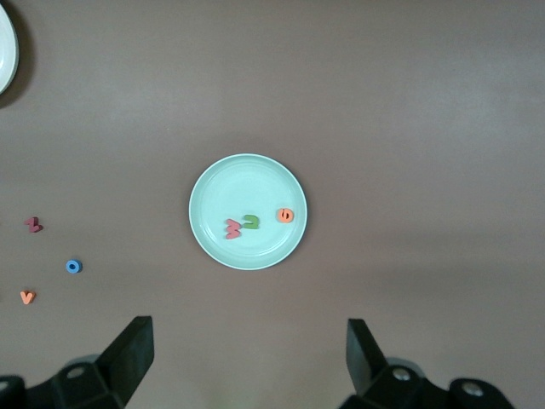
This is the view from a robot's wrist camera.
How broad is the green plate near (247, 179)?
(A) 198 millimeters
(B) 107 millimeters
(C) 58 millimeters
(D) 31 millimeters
A
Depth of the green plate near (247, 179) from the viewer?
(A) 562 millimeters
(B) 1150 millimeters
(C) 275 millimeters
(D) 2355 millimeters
A
